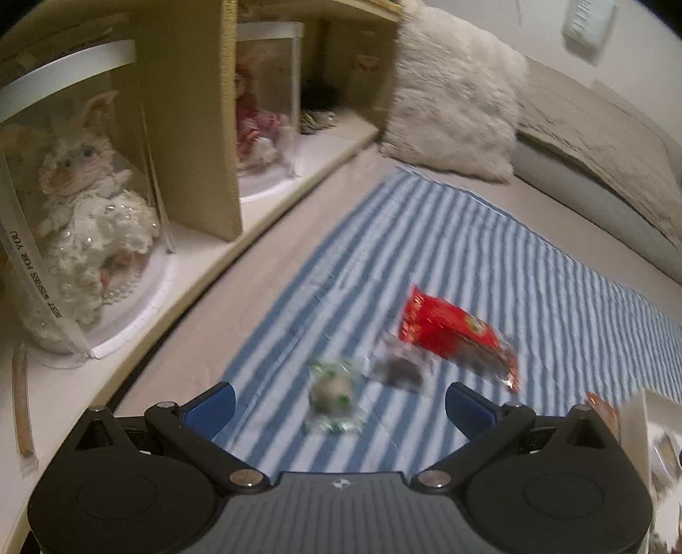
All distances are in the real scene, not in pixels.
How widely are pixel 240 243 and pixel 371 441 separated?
9.03 inches

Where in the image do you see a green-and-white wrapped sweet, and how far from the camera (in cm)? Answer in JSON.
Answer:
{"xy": [335, 393], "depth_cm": 22.0}

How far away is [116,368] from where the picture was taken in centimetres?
20.4

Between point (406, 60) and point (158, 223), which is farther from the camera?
point (406, 60)

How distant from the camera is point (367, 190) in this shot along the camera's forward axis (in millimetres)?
449

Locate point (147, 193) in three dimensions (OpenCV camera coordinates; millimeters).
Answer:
(-168, -101, 225)

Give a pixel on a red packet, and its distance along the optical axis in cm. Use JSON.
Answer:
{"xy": [454, 335], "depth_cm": 27.0}

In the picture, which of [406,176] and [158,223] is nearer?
[158,223]

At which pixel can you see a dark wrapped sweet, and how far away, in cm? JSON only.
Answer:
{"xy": [398, 368], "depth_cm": 24.7}

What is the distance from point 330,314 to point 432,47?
547 millimetres

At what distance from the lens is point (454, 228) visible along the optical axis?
16.31 inches

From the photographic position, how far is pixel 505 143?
571 mm

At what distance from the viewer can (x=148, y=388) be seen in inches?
9.05

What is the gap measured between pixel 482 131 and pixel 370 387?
57.2cm

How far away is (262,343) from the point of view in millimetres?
257

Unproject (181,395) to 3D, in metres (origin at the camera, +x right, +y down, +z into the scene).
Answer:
(-0.130, 0.068, 0.229)

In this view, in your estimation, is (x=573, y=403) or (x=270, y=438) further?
(x=573, y=403)

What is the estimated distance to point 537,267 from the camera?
0.426 m

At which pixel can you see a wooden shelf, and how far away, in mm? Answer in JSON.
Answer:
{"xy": [212, 127], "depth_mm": 216}

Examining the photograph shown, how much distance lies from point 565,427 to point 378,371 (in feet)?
0.598

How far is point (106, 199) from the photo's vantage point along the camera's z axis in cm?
18.4
